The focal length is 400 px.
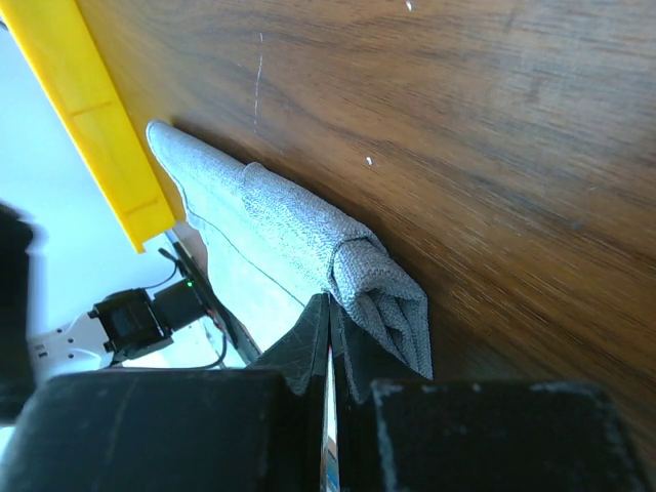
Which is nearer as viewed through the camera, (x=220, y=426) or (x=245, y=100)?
(x=220, y=426)

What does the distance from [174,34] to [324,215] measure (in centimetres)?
12.9

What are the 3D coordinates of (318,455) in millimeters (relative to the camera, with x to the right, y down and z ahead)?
(-3, 33, 65)

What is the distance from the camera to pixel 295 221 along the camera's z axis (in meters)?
0.126

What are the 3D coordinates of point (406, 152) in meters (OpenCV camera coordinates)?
(0.015, -0.022, 0.087)

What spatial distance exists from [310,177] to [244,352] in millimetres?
454

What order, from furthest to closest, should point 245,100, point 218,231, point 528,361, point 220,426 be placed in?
point 218,231
point 245,100
point 528,361
point 220,426

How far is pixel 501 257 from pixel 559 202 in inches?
0.72

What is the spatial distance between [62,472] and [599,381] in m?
0.081

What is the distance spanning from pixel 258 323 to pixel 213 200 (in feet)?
0.328

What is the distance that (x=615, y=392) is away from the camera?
0.071 m

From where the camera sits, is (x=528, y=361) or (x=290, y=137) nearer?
(x=528, y=361)

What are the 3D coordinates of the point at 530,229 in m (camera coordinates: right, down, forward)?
(0.034, -0.004, 0.070)

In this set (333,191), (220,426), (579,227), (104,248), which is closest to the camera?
(220,426)

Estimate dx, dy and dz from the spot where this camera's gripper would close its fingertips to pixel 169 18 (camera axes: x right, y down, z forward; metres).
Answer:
(-0.073, -0.121, 0.027)

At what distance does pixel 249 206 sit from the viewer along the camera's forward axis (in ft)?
0.509

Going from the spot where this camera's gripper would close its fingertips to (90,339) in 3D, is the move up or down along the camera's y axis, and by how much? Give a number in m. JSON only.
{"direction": "down", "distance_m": 0.088}

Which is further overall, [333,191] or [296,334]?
[333,191]

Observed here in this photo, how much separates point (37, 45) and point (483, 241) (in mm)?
473

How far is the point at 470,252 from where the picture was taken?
8.5 cm

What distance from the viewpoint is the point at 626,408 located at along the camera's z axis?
2.76 inches

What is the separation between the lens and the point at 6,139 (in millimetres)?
595

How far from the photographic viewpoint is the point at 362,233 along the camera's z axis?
0.110 metres

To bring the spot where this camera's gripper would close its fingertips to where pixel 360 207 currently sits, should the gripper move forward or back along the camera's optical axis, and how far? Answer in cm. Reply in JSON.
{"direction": "back", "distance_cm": 3.4}

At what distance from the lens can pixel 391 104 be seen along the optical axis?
0.084m

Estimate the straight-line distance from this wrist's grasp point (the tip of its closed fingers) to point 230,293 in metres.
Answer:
0.172

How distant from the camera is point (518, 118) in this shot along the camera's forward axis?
0.062 m
